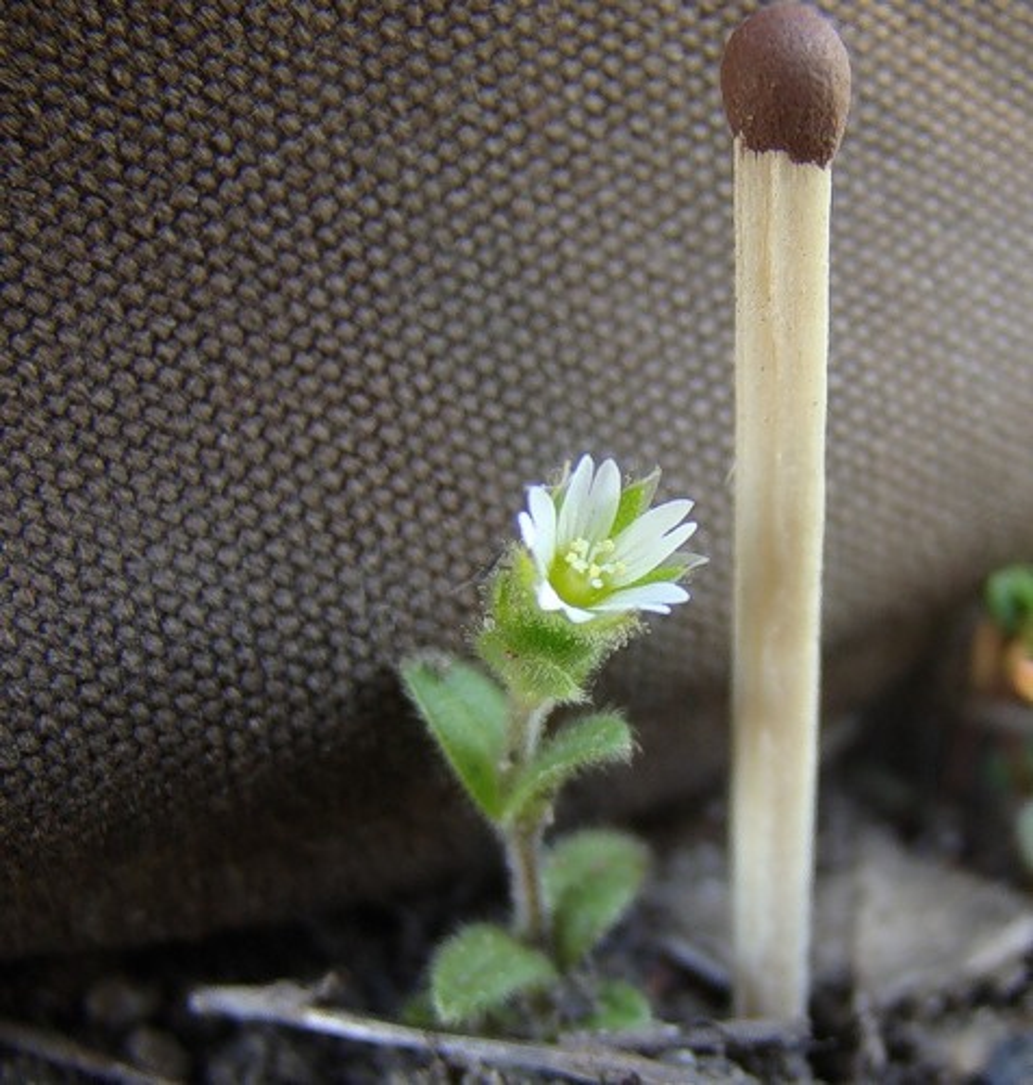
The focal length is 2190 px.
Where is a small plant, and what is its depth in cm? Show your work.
Position in the image: (532, 760)
Edge pixels: (502, 1020), (584, 456)
Apparent size = √((584 - 502)² + (1020 - 456)²) = 570 px
Real size ≈ 1.4 cm
Depth = focal length · real size / apparent size = 2190 · 1.4 / 570 = 5.4 cm
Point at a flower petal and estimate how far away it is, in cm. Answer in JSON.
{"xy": [645, 597], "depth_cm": 4.9}
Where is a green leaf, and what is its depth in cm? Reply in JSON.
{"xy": [463, 721], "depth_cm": 5.3}
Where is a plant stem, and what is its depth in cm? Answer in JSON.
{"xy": [528, 832], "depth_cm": 5.3}
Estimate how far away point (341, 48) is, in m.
0.052
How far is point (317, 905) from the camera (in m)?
0.060
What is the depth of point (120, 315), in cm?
5.1
